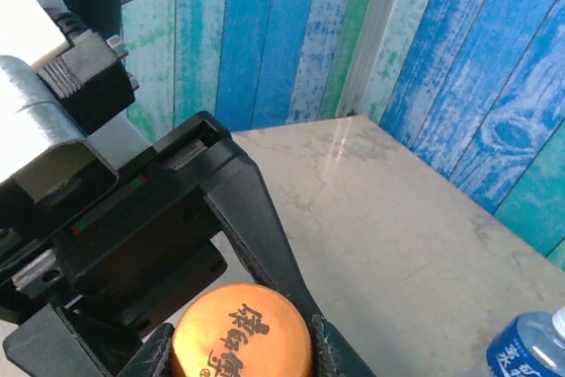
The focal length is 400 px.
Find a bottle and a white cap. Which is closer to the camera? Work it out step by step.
Bottle: pixel (242, 352), depth ≈ 7.9 cm
White cap: pixel (559, 312), depth ≈ 28.9 cm
Comparison: 7.9 < 28.9
Closer: bottle
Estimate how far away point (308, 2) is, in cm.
68.0
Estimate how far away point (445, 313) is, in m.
0.460
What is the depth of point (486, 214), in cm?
61.2
